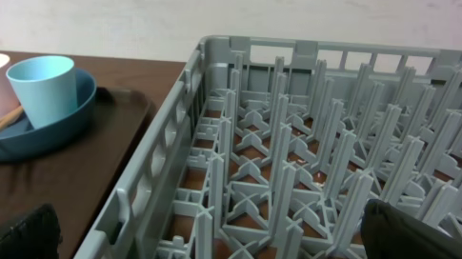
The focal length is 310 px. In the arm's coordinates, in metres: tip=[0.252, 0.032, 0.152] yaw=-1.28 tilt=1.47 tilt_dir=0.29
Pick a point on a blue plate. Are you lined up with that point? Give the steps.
Blue plate: at (22, 142)
Spot straight below the gripper: below the image
Error right in the image ≈ -0.200 m
Error up in the image ≈ 0.208 m
Image right, in the arm's axes = (cos(yaw), sin(yaw)) = (cos(-1.28), sin(-1.28)) = (0.287, -0.958)
Image up, in the arm's axes = (-sin(yaw), cos(yaw)) = (0.958, 0.287)
Move = error right · image right + error up · image up = -0.200 · (0.287, -0.958) + 0.208 · (0.958, 0.287) = (0.142, 0.251) m
New position = tip + move = (0.252, 0.032) + (0.142, 0.251) = (0.394, 0.283) m
Distance to move = √(0.142² + 0.251²) = 0.288 m
Lined up (within 0.02 m)? 0.288 ≥ 0.02, so no
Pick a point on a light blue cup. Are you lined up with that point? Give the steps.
Light blue cup: at (44, 84)
Spot straight below the gripper: below the image
Error right in the image ≈ -0.184 m
Error up in the image ≈ 0.256 m
Image right, in the arm's axes = (cos(yaw), sin(yaw)) = (cos(-1.28), sin(-1.28)) = (0.287, -0.958)
Image up, in the arm's axes = (-sin(yaw), cos(yaw)) = (0.958, 0.287)
Move = error right · image right + error up · image up = -0.184 · (0.287, -0.958) + 0.256 · (0.958, 0.287) = (0.192, 0.250) m
New position = tip + move = (0.252, 0.032) + (0.192, 0.250) = (0.444, 0.282) m
Distance to move = √(0.192² + 0.250²) = 0.315 m
Lined up (within 0.02 m)? 0.315 ≥ 0.02, so no
